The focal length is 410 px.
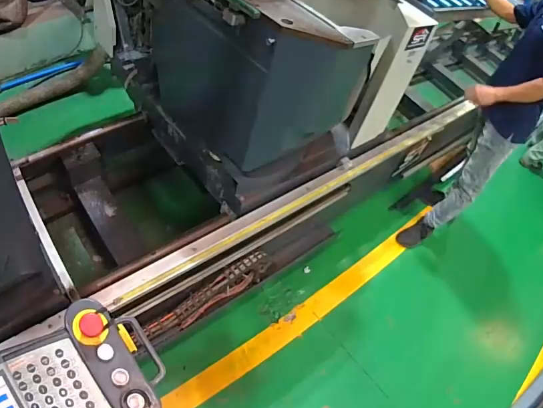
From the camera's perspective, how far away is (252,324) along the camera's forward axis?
1.71m

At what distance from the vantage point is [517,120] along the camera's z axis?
1.62 metres

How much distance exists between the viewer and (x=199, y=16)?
1.11 meters

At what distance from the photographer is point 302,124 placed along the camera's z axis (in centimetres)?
119.5

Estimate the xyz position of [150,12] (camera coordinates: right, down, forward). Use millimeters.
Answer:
(-450, -720, 1382)

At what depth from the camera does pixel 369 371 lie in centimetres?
168.4

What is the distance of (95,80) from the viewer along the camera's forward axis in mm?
2587

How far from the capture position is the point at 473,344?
76.87 inches

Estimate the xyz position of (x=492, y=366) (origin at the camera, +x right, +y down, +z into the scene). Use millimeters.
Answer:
(1201, 868, 1871)

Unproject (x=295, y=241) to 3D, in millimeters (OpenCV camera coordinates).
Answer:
(104, 164, 1786)

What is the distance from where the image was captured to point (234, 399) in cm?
145.0

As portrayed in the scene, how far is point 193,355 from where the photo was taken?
1.56 metres
